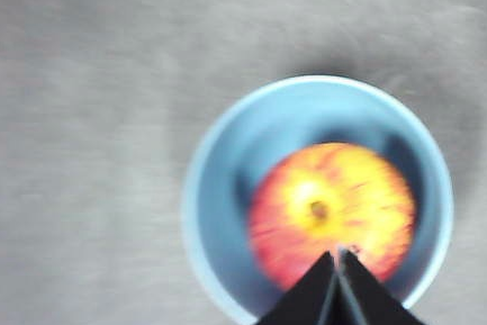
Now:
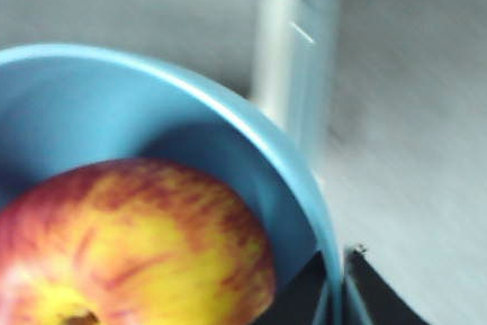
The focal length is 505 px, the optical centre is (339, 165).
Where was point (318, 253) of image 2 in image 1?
on the gripper
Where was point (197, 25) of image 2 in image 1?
out of view
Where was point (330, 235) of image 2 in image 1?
moved
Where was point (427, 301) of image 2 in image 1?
[204, 67]
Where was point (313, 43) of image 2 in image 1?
out of view
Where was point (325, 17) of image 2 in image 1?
out of view
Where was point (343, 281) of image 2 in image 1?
on the gripper
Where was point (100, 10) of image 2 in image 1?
out of view
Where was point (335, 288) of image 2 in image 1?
on the gripper
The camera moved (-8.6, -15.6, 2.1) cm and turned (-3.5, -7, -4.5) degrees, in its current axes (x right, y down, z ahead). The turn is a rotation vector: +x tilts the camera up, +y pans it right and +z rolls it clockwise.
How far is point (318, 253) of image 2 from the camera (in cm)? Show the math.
Same point in image 1: it moves with the camera, so can't triangulate
Estimated depth ≈ 12.3 cm
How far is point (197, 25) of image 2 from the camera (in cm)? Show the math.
Same point in image 1: out of view, so can't triangulate
Estimated depth ≈ 30.9 cm
